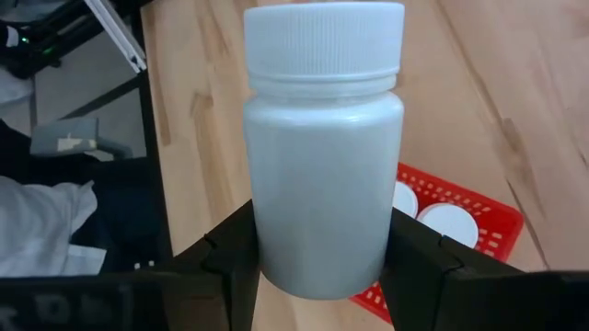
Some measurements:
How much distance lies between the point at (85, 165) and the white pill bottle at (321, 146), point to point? About 1117 mm.
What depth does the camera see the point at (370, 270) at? About 78 mm.
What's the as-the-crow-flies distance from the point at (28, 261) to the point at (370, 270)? About 949 mm.
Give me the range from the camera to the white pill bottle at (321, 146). About 61 mm.
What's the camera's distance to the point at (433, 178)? About 227 mm.
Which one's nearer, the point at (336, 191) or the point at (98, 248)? The point at (336, 191).
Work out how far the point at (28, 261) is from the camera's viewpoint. About 725 mm.
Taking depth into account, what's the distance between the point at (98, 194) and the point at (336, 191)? About 942 mm.
